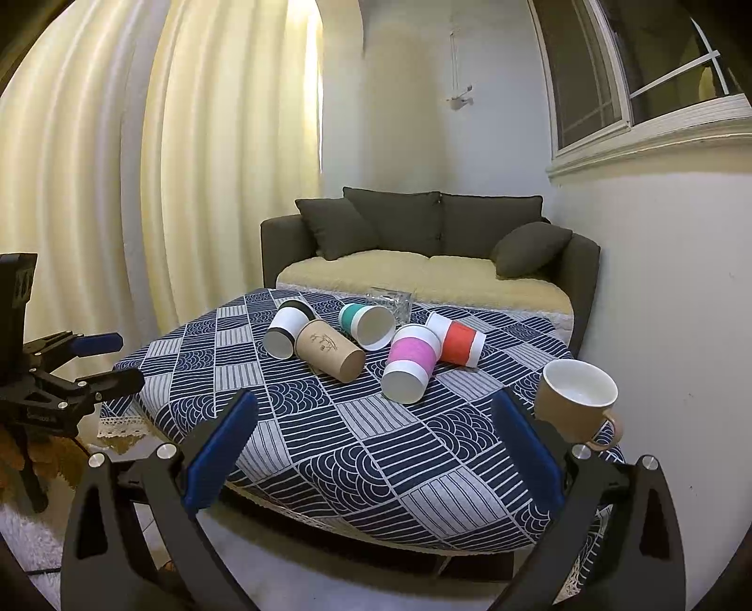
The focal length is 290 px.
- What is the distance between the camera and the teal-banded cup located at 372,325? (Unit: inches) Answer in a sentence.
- Along the camera's viewing axis, the teal-banded cup located at 372,325 is 18.3 in out.
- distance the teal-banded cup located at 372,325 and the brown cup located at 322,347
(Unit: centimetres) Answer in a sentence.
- The 3D distance between the teal-banded cup located at 372,325 and the brown cup located at 322,347 comes to 11.0 cm.
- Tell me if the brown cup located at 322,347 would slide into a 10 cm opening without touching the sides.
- Yep
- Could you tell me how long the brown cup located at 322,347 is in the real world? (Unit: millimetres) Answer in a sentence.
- Tip to tip, the brown cup located at 322,347 measures about 102 mm.
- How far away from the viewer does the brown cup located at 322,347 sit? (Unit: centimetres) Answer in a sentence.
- From the viewpoint of this photo, the brown cup located at 322,347 is 38.1 cm away.
